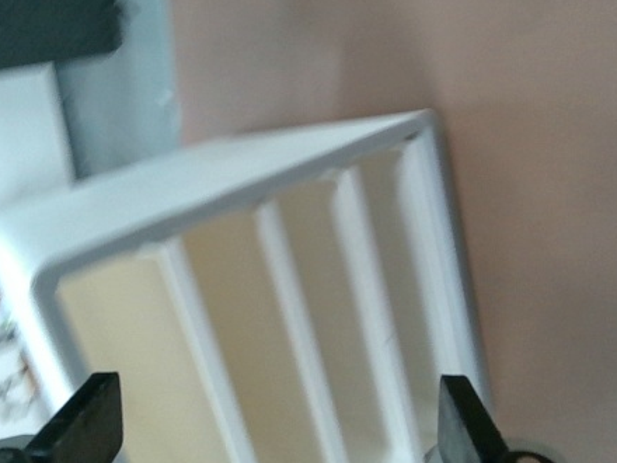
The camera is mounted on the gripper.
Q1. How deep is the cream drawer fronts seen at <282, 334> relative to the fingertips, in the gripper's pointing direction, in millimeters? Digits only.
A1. 183

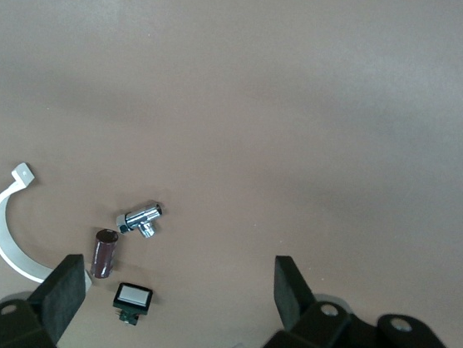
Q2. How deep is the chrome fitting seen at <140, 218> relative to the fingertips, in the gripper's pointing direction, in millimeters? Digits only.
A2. 243

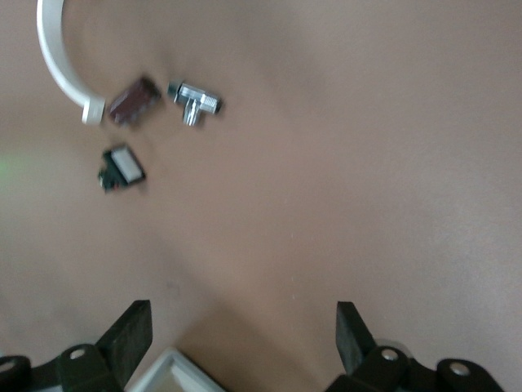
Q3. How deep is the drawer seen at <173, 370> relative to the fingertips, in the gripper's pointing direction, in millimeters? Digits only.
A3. 282

